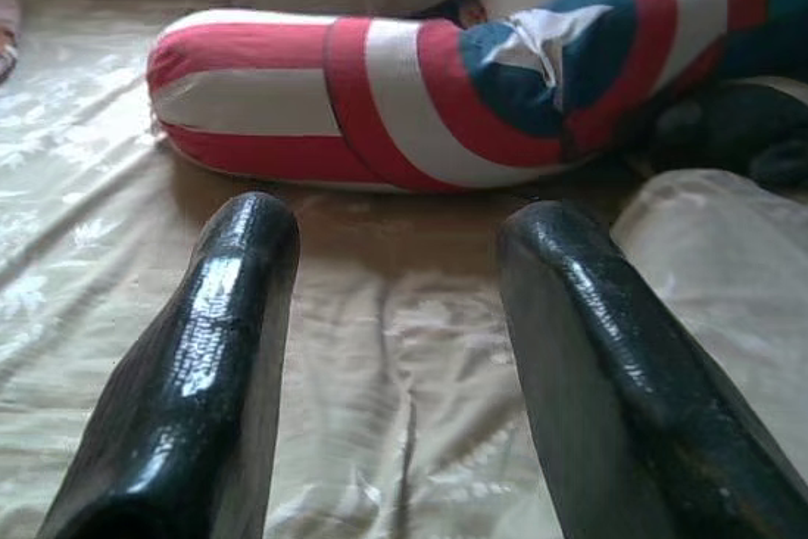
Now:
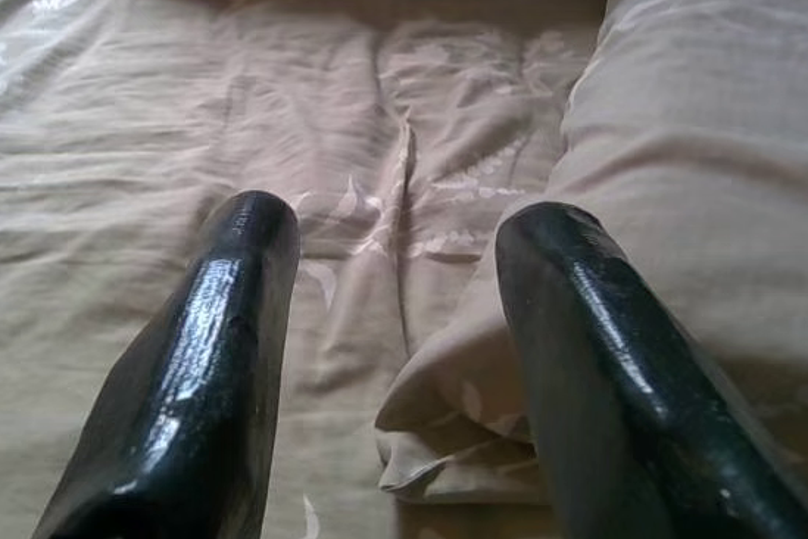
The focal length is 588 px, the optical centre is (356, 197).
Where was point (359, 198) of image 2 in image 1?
[359, 486]
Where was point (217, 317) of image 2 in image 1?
on the gripper
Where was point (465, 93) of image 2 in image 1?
[463, 361]
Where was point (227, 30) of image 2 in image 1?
hidden
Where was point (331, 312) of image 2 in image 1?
out of view
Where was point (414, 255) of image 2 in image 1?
out of view
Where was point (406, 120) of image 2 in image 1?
[407, 390]
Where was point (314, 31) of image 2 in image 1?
[327, 279]
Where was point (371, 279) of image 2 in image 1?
out of view
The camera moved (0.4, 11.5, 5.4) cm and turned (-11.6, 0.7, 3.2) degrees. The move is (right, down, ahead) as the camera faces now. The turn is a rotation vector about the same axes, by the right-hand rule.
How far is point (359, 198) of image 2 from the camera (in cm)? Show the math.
In image 1: (359, 486)
Lens distortion: small
With the camera's turn undone = (359, 486) rotated by (11.6, -0.7, -3.2) degrees = (364, 350)
Parallax in y = 350 - 198 = 152 px
Pixels from centre = 350 - 197 = 153 px
Depth = (focal length * move down - pixels from centre * move ahead) / parallax = (588 * 11.5 - 153 * 5.4) / 152 = (6762 - 826.2) / 152 = 5935.8 / 152 = 39.1 cm
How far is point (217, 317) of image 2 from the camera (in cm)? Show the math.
In image 1: it moves with the camera, so can't triangulate
Depth ≈ 6.5 cm
